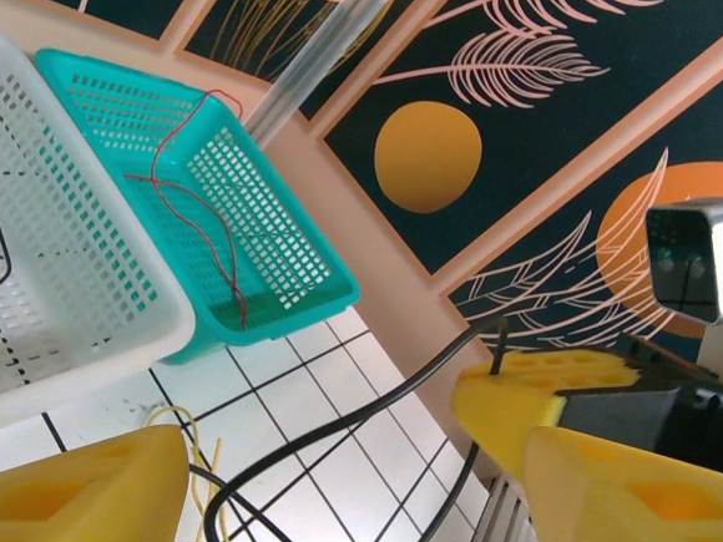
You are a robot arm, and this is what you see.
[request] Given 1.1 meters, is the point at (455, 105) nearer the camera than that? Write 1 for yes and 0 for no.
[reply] 1
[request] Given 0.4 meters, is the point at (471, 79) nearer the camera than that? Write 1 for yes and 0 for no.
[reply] 0
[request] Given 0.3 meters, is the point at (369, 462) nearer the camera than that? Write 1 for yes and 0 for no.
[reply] 0
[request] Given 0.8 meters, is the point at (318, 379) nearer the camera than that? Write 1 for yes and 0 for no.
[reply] 1
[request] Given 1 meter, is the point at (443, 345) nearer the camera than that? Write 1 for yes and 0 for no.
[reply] 1
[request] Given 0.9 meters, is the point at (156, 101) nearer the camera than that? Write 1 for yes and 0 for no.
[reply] 1
